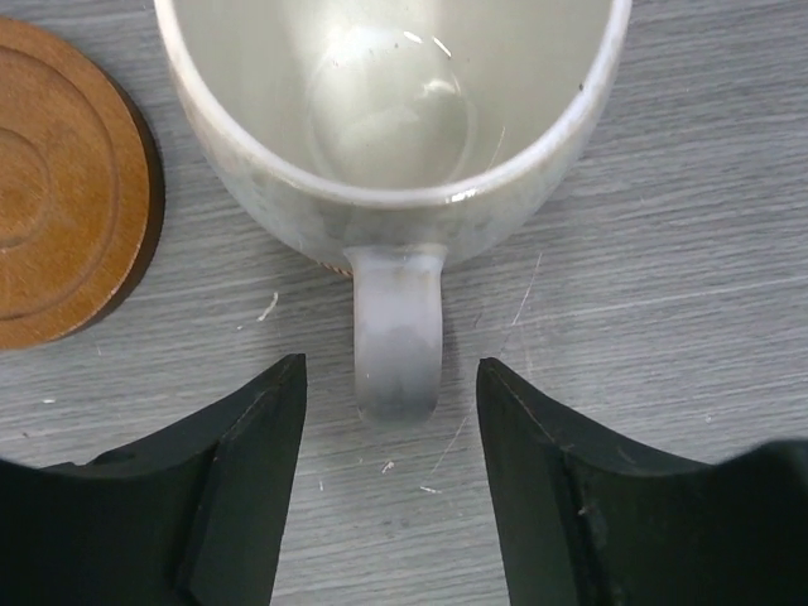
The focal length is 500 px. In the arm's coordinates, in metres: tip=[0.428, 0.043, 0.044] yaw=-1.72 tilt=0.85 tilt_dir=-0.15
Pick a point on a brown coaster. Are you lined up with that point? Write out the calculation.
Brown coaster: pixel (82, 190)
Where the gripper would land if lowered vertically: (389, 368)
Offset right in the image ≈ -0.104 m
Offset up in the image ≈ 0.057 m
Image right, in the arm's axes = (cos(yaw), sin(yaw)) = (cos(-1.72), sin(-1.72)) = (-0.149, -0.989)
Image up, in the arm's axes = (-sin(yaw), cos(yaw)) = (0.989, -0.149)
Move = offset right × image right + offset up × image up = -0.104 × (-0.149, -0.989) + 0.057 × (0.989, -0.149) = (0.072, 0.094) m
Goal = tip + move = (0.428, 0.043) + (0.072, 0.094) = (0.500, 0.137) m
Distance to move = √(0.072² + 0.094²) = 0.118 m
Lined up (within 0.02 m)? 0.118 ≥ 0.02, so no
